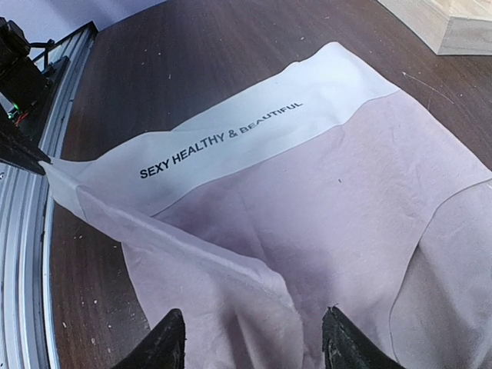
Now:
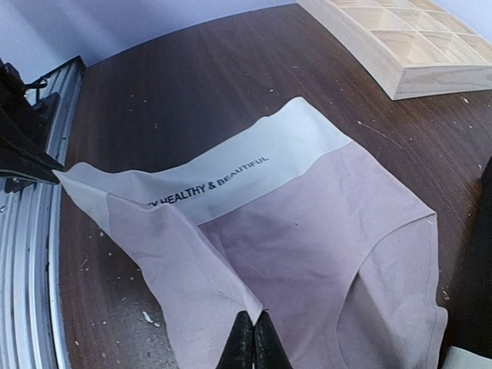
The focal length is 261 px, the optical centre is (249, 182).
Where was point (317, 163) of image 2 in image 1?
[361, 110]
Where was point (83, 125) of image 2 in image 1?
[91, 83]
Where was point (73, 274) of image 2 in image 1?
[65, 242]
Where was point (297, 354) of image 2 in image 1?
hidden
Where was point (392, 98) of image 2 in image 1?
[436, 53]
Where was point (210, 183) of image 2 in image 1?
[230, 131]
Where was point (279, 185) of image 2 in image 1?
[317, 134]
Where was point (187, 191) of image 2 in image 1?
[203, 141]
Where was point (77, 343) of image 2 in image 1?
[64, 325]
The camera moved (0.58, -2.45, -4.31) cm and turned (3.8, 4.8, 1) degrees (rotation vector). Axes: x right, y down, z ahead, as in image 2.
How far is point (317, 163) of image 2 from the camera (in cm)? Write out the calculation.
In image 1: (361, 110)
Lens distortion: too large to triangulate
Depth ≈ 22.3 cm
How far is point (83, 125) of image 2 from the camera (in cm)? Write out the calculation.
In image 1: (91, 83)
Lens distortion: too large to triangulate
Depth ≈ 30.4 cm
